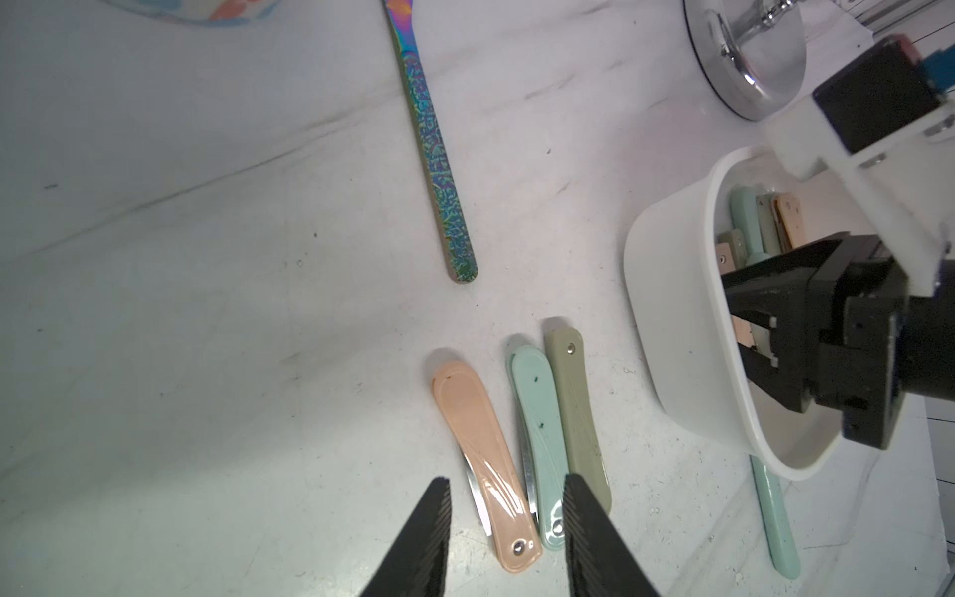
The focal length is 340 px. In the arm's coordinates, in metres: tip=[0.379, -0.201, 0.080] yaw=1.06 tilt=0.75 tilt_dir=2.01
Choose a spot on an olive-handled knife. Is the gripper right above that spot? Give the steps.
Olive-handled knife: at (576, 408)
Spot straight below the gripper: (494, 489)
Offset right in the image ~ 0.078 m
Offset up in the image ~ 0.006 m
Image right, in the arm's axes = (cos(yaw), sin(yaw)) = (cos(1.06), sin(1.06)) = (0.489, 0.872)
Image up, in the arm's axes = (-sin(yaw), cos(yaw)) = (-0.872, 0.489)
Move = offset right * image right + offset up * image up = 0.078 * (0.489, 0.872) + 0.006 * (-0.872, 0.489) = (0.033, 0.071) m
Target = tip + move = (0.379, -0.201) + (0.033, 0.071) = (0.412, -0.130) m
Length of the move = sqrt(0.033**2 + 0.071**2) = 0.078 m
Lined up (within 0.02 m)? 0.078 >= 0.02, so no
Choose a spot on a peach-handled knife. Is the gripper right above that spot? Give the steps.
Peach-handled knife: at (478, 450)
Spot straight below the gripper: (494, 489)
Offset right in the image ~ 0.021 m, after correcting for the viewing angle (in raw pixels, the point is left of the landing spot)
Offset up in the image ~ -0.007 m, after correcting for the viewing angle (in raw pixels, the point is above the landing spot)
Image right, in the arm's axes = (cos(yaw), sin(yaw)) = (cos(1.06), sin(1.06)) = (0.489, 0.872)
Image up, in the arm's axes = (-sin(yaw), cos(yaw)) = (-0.872, 0.489)
Move = offset right * image right + offset up * image up = 0.021 * (0.489, 0.872) + (-0.007) * (-0.872, 0.489) = (0.016, 0.015) m
Target = tip + move = (0.379, -0.201) + (0.016, 0.015) = (0.395, -0.186) m
Length of the move = sqrt(0.016**2 + 0.015**2) = 0.022 m
Lined up (within 0.02 m)? 0.022 >= 0.02, so no
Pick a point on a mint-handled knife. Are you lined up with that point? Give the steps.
Mint-handled knife: at (538, 428)
Spot straight below the gripper: (494, 489)
Offset right in the image ~ 0.055 m
Offset up in the image ~ -0.001 m
Image right, in the arm's axes = (cos(yaw), sin(yaw)) = (cos(1.06), sin(1.06)) = (0.489, 0.872)
Image up, in the arm's axes = (-sin(yaw), cos(yaw)) = (-0.872, 0.489)
Move = offset right * image right + offset up * image up = 0.055 * (0.489, 0.872) + (-0.001) * (-0.872, 0.489) = (0.028, 0.047) m
Target = tip + move = (0.379, -0.201) + (0.028, 0.047) = (0.407, -0.154) m
Length of the move = sqrt(0.028**2 + 0.047**2) = 0.055 m
Lined up (within 0.02 m)? 0.055 >= 0.02, so no
